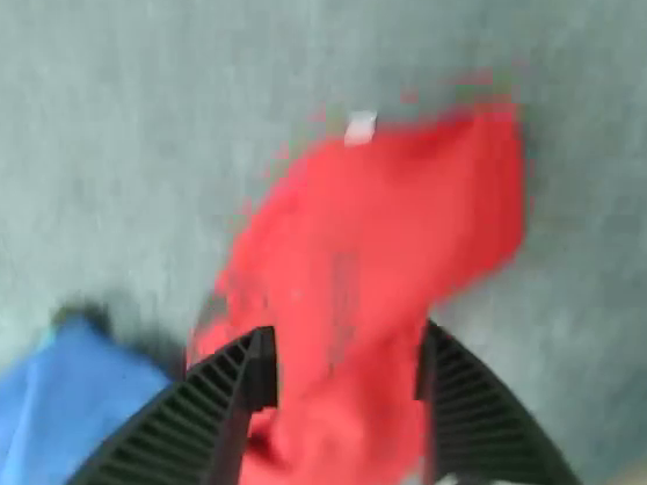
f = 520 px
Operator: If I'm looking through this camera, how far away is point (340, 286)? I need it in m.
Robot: 0.261
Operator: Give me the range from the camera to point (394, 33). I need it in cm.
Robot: 27.8
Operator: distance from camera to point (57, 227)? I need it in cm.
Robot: 34.6
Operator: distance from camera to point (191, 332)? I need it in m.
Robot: 0.311
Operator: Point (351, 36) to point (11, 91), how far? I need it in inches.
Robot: 9.7
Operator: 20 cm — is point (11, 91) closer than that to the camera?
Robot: Nope
